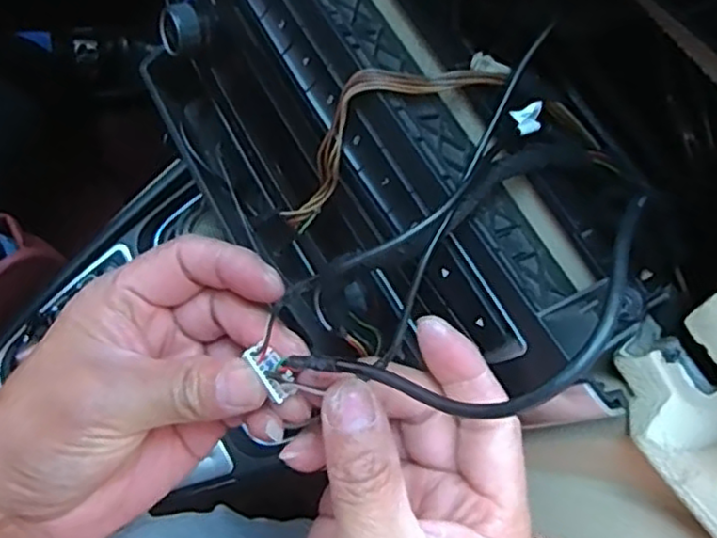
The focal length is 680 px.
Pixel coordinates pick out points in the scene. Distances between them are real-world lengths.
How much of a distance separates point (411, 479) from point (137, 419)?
0.330ft

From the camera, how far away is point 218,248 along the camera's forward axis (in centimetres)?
24.8

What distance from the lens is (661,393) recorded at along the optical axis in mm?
216

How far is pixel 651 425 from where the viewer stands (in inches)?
8.34

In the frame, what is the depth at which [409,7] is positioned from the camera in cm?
27.9

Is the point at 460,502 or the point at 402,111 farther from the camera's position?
the point at 402,111

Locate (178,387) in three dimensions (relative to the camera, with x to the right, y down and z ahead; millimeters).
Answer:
(-63, 42, 240)

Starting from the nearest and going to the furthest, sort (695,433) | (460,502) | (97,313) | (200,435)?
(695,433)
(460,502)
(97,313)
(200,435)

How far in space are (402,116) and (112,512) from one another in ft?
0.619

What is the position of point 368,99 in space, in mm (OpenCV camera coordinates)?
(4, -64, 258)

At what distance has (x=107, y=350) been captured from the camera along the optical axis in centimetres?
24.6

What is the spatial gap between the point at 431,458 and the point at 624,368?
0.244 ft

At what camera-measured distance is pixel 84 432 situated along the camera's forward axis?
22.9cm

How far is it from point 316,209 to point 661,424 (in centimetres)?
15.4

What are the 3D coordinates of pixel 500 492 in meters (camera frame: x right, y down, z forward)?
(0.047, 0.074, 0.226)

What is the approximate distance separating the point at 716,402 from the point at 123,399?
0.190m

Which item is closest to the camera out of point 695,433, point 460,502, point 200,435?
point 695,433

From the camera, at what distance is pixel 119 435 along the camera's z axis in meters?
0.237

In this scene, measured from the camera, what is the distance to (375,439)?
21.6 centimetres

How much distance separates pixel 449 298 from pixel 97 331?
0.131 m

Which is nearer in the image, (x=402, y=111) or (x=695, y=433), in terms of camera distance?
(x=695, y=433)

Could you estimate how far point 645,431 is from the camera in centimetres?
21.2

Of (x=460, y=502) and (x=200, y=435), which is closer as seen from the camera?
(x=460, y=502)
